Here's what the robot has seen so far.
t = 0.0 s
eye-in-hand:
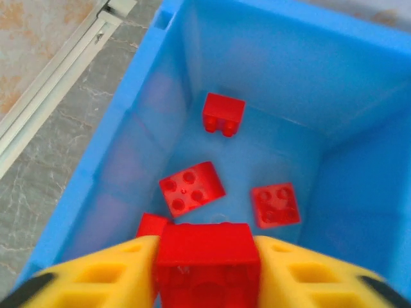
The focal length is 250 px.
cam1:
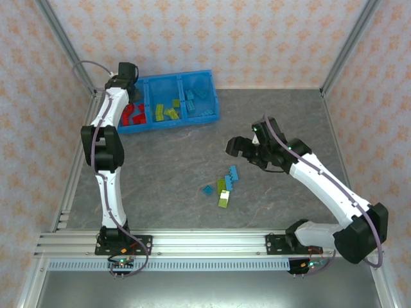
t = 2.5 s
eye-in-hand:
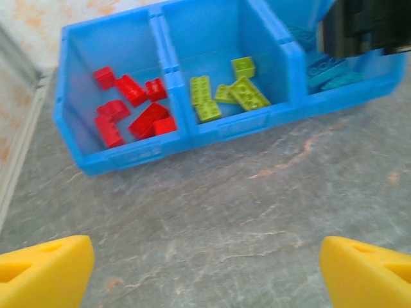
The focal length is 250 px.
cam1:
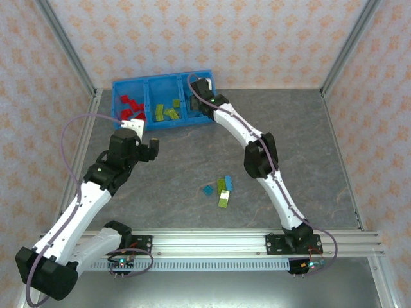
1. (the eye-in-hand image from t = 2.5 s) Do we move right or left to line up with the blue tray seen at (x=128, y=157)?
To center on the blue tray seen at (x=128, y=157), the arm must translate left.
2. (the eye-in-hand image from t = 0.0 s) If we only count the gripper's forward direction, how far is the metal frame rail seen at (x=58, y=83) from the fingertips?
The forward distance from the fingertips along the approach axis to the metal frame rail seen at (x=58, y=83) is 7.6 in.
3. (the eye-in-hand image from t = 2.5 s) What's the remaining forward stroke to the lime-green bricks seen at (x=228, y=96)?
The approach depth from the fingertips to the lime-green bricks seen at (x=228, y=96) is about 13.4 in.
